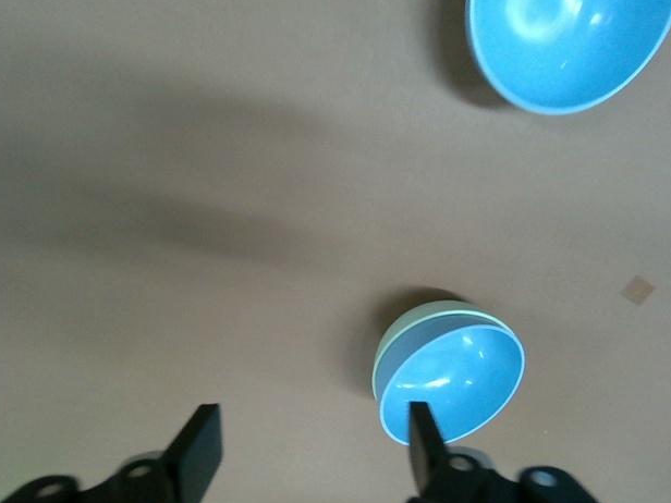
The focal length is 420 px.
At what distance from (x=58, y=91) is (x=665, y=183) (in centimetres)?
50.4

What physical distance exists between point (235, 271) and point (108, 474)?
290 millimetres

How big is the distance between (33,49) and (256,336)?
0.920 ft

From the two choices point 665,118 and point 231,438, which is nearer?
point 665,118

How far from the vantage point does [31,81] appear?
305 mm

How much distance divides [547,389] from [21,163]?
0.539 meters

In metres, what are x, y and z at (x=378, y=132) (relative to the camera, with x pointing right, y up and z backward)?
(0.034, 0.095, -0.337)

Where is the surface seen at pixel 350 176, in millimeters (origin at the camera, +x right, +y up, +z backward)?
(12, 61, -349)

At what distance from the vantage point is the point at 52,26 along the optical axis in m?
0.293

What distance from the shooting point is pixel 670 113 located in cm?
34.8

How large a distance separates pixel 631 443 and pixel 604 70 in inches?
17.77

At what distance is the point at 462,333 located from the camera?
1.279 feet

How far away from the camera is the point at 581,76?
30.0cm

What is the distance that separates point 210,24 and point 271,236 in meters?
0.165

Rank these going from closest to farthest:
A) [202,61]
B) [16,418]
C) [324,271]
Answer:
[202,61] < [324,271] < [16,418]

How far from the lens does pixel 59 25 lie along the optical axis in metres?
0.293

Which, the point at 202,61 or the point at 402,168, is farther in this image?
the point at 402,168

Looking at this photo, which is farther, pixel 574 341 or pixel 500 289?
pixel 574 341

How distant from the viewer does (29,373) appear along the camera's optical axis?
401 millimetres

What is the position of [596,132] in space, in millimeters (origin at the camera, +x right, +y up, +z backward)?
(219, 100, -350)

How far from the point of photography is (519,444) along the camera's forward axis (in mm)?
487

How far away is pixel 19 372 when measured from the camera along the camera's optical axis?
0.399 metres

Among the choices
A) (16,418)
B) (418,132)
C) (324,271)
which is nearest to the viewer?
(418,132)
